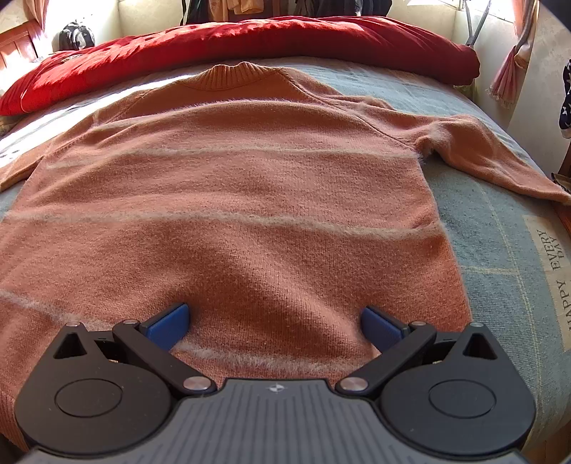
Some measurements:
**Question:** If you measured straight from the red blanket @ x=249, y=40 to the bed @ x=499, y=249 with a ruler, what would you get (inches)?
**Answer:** 26.7 inches

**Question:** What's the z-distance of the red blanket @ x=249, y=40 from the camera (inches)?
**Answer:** 20.4 inches

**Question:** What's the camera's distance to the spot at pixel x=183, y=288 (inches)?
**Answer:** 5.7 inches

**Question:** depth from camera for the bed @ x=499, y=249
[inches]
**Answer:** 6.9 inches

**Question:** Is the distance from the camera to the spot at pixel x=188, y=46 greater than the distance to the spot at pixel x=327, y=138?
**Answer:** Yes

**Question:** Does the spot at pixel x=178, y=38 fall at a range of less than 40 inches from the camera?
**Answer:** Yes

